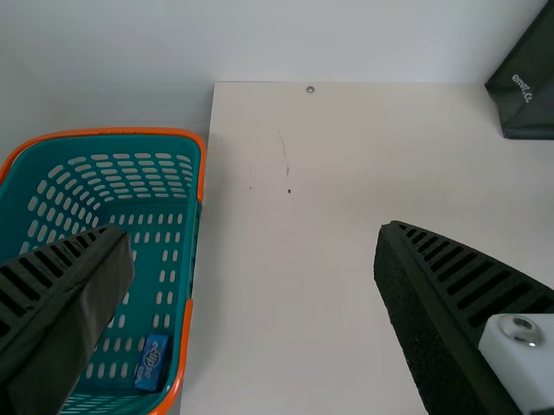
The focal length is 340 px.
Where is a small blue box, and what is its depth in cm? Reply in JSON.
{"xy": [152, 356], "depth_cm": 50.4}
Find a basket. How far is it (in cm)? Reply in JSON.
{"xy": [70, 181], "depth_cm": 54.4}
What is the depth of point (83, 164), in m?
0.540
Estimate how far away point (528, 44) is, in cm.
50.7
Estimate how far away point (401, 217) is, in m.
0.482
